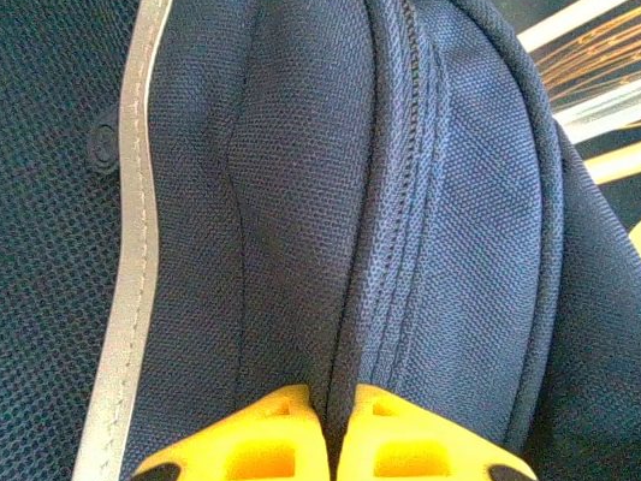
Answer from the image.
From the look of it, the surface at (x=207, y=407) is 0.12 m from the camera.
Looking at the surface at (x=469, y=256) and the surface at (x=616, y=18), the camera sits closer to the surface at (x=469, y=256).
The surface at (x=336, y=60) is at a depth of 0.10 m.
Going straight from the surface at (x=336, y=60) to the surface at (x=616, y=18) covers 0.59 m.
